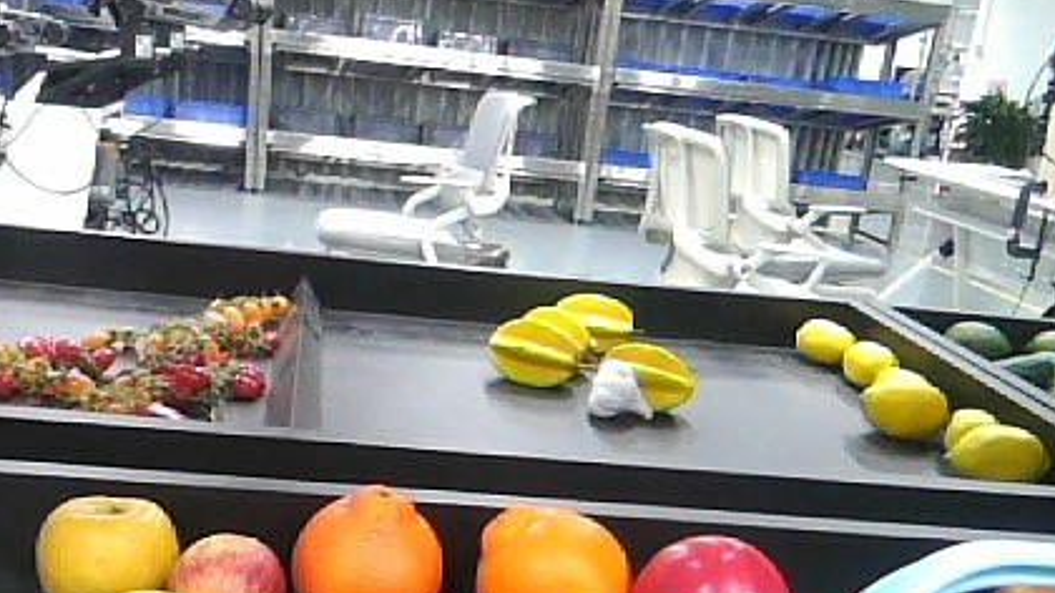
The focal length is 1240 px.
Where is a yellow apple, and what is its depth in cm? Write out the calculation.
Location: (106, 546)
Edge pixels: (38, 573), (169, 521)
Size in the image = sqrt((169 - 38)**2 + (573 - 521)**2) = 141 px
Physical size ~ 7.8 cm
Depth = focal length * physical size / size in the image = 1240 * 7.8 / 141 = 68.6 cm
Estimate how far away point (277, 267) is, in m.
1.538
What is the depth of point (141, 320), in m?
1.417
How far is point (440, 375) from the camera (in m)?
1.339
